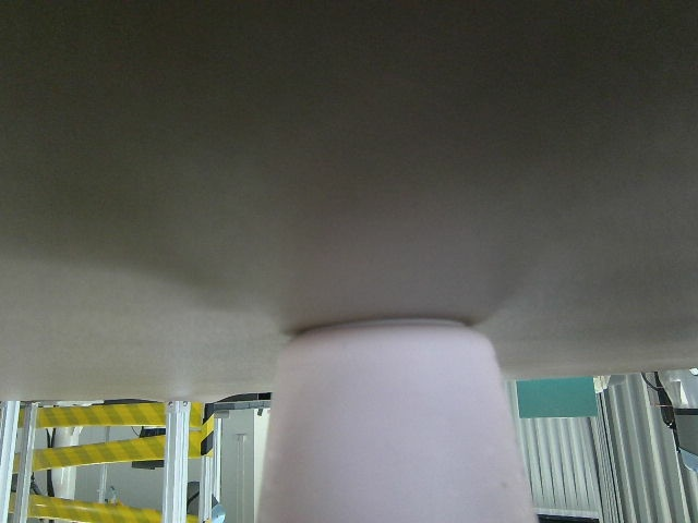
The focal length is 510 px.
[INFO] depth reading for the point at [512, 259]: 2.8 inches
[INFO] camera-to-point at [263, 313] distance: 4.2 inches
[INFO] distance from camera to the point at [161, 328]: 4.7 inches
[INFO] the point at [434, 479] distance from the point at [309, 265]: 2.1 inches
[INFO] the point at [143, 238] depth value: 2.2 inches
